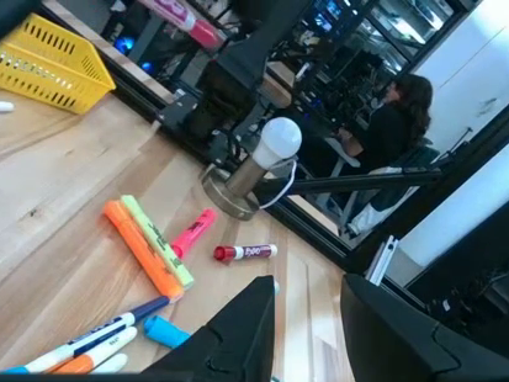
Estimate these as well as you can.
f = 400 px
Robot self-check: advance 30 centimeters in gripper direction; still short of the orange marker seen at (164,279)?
No
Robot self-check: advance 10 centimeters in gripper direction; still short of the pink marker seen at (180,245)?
Yes
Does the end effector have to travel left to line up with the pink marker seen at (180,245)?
Yes
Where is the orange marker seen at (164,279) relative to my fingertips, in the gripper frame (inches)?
Left: 4.5 inches / down: 4.6 inches / forward: 9.2 inches
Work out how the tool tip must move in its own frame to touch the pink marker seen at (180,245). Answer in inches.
Left: 4.5 inches / down: 4.4 inches / forward: 11.8 inches
